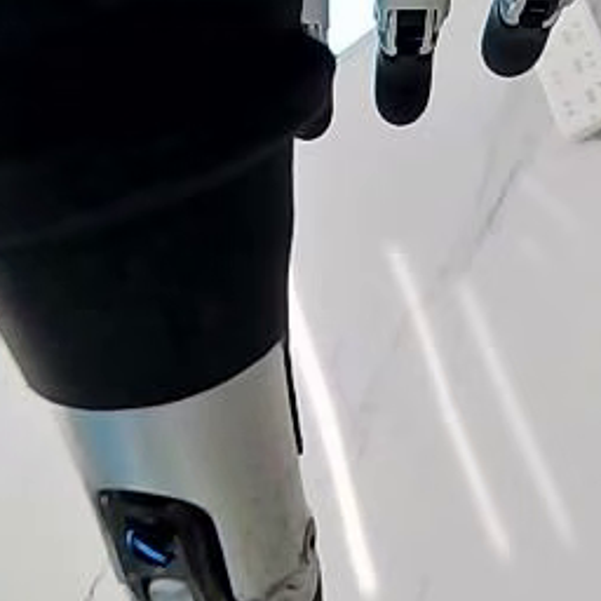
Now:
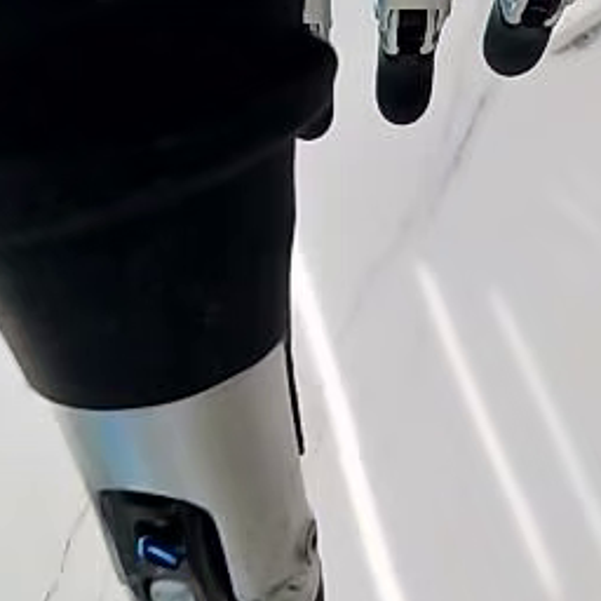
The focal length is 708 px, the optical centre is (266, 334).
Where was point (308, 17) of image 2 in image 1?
on the gripper
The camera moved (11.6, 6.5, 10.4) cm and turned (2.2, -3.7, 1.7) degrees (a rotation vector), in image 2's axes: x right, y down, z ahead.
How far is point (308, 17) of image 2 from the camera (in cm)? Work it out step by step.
Match in image 1: it moves with the camera, so can't triangulate
Depth by eye ≈ 14.2 cm
